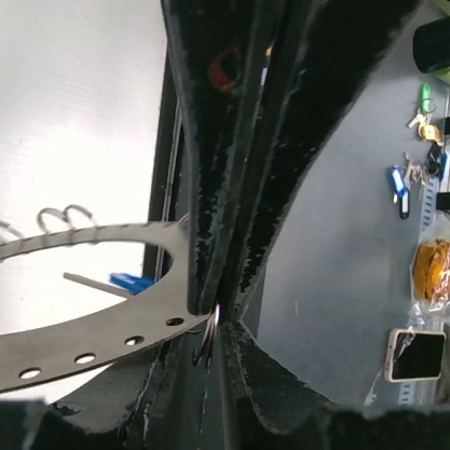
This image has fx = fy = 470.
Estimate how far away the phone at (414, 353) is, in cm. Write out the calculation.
Real size ≈ 7.9 cm
Edge pixels: (413, 379), (416, 331)
Apparent size = sqrt((416 - 413)^2 + (379 - 331)^2) = 48 px
Distance = focal length * real size / apparent size = 470 * 7.9 / 48 = 77.4 cm
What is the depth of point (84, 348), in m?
0.111
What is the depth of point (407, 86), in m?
0.689
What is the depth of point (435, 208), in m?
0.766
